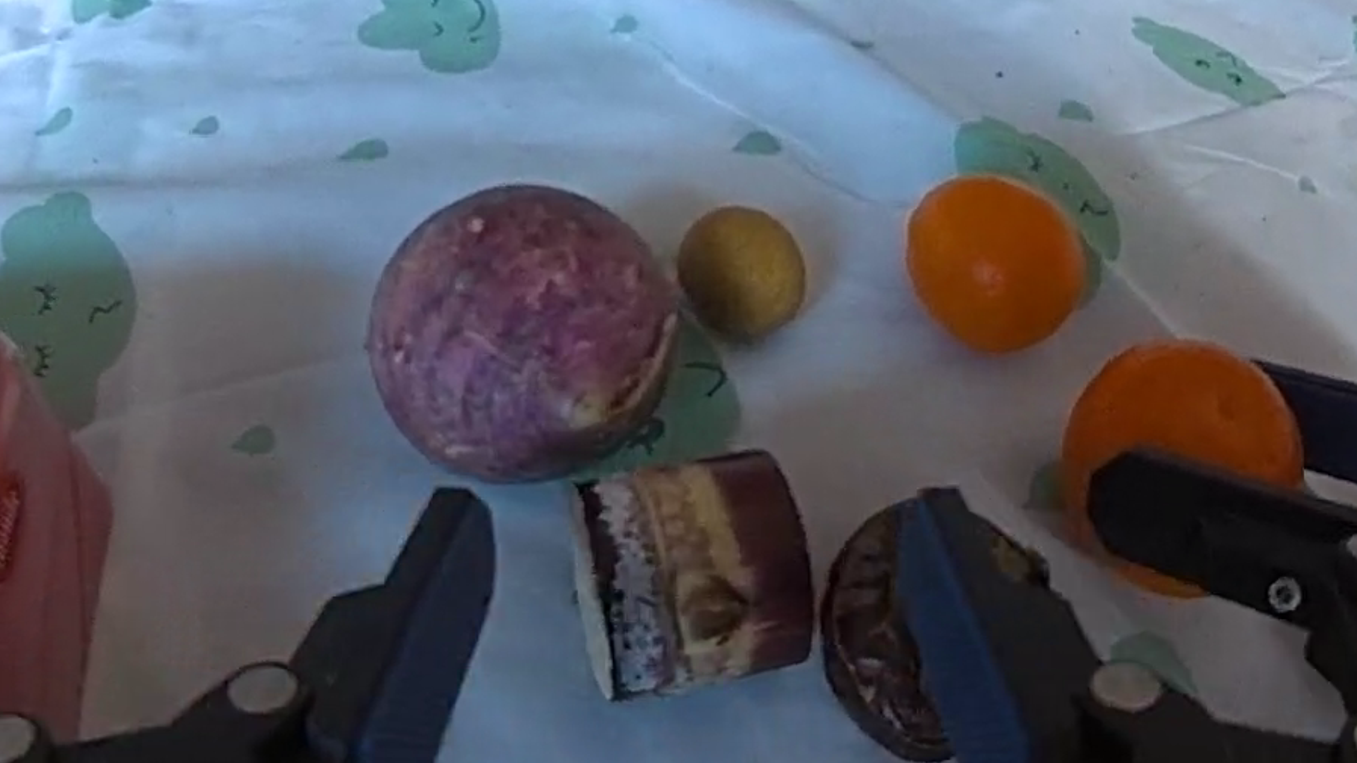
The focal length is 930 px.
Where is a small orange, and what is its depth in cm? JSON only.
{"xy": [996, 255], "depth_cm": 17.5}
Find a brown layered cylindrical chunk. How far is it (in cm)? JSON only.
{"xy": [693, 576], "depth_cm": 11.4}
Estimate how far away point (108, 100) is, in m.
0.23
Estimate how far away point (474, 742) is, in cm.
12.2
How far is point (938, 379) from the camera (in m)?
0.18
